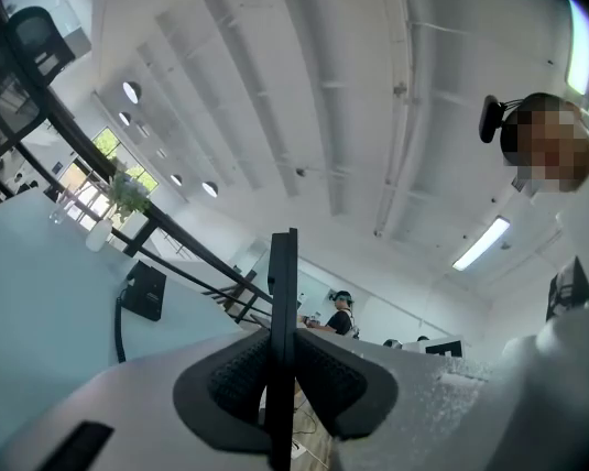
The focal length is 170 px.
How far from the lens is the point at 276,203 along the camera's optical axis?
486.9 centimetres

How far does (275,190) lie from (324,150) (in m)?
2.45

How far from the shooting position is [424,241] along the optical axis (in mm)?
2884

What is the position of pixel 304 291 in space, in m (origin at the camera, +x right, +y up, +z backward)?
(0.314, -1.708, -4.928)

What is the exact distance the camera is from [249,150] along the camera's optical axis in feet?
13.56

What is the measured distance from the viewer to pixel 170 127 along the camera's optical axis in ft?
13.37

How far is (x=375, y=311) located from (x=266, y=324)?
226.3cm

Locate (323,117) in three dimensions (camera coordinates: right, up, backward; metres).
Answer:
(0.481, 1.923, -2.386)

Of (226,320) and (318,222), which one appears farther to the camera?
(318,222)

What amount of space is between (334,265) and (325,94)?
3.17 m

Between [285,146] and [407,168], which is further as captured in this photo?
[285,146]

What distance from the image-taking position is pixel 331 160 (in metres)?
3.05

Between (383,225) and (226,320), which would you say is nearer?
(226,320)

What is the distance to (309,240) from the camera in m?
3.97

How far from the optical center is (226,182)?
552.8cm

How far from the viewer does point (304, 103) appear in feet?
8.15

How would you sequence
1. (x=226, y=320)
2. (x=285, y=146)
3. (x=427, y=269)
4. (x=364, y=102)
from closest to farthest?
(x=226, y=320) → (x=364, y=102) → (x=427, y=269) → (x=285, y=146)

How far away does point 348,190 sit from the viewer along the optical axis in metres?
3.41

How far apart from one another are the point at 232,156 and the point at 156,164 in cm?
340.5

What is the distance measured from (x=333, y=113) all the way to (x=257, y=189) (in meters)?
3.55

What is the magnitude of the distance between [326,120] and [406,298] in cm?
348.4

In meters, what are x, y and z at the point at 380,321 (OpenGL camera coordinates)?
(1.675, -1.646, -2.795)

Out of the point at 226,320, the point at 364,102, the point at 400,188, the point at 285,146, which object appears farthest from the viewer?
the point at 285,146
